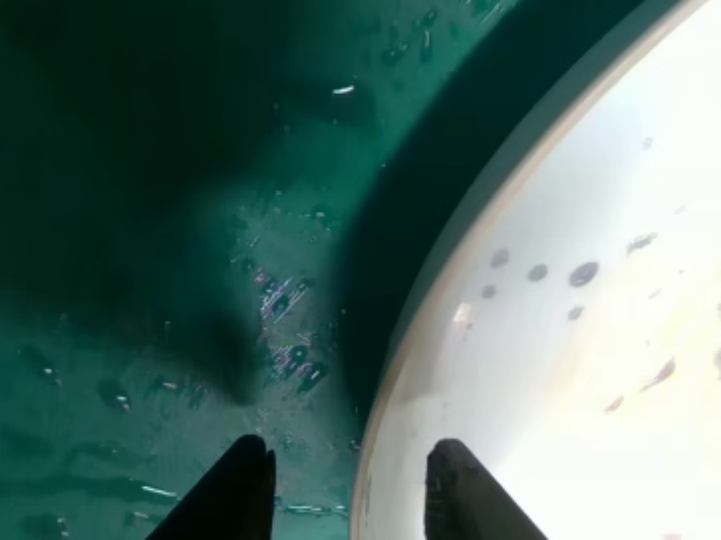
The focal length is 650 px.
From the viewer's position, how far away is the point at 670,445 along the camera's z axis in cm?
12.3

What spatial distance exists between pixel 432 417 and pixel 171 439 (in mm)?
43

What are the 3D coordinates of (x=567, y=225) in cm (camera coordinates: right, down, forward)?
(3.0, -0.6, 9.3)

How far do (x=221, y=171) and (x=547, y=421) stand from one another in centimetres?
7.1

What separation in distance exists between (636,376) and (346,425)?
0.165 ft

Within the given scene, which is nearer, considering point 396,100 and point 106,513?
point 396,100

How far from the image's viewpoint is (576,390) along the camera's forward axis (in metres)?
0.111

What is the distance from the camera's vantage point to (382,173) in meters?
0.087

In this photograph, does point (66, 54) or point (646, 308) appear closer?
point (66, 54)

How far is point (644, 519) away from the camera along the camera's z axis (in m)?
0.135

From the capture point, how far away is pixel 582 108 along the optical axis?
84 mm

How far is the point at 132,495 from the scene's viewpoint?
112 millimetres

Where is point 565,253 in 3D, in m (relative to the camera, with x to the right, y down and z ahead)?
(0.030, -0.003, 0.095)

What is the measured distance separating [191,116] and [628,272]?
0.224ft

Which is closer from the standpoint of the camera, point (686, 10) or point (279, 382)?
point (686, 10)

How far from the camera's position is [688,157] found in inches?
3.58

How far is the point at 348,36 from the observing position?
7.7 centimetres

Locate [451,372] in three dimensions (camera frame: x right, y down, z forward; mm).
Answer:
(14, 16, 103)

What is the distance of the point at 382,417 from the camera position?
0.107 metres

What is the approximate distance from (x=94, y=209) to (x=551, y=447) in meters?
0.087

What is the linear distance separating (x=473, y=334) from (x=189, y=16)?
6.0 centimetres
